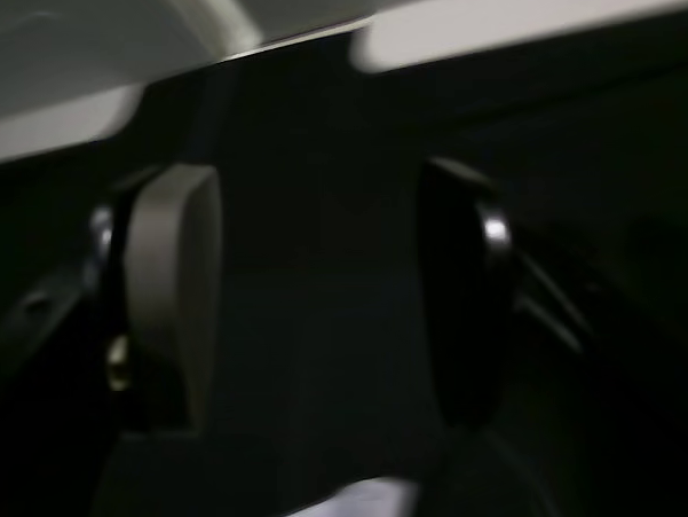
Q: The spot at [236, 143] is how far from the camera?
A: That's 45.5 cm.
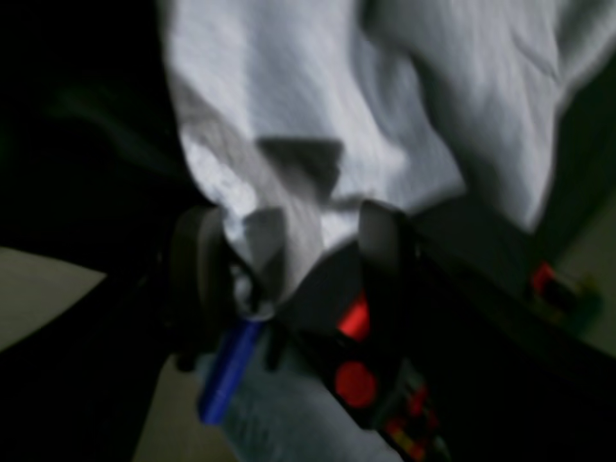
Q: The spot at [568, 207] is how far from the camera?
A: That's 39.2 cm.
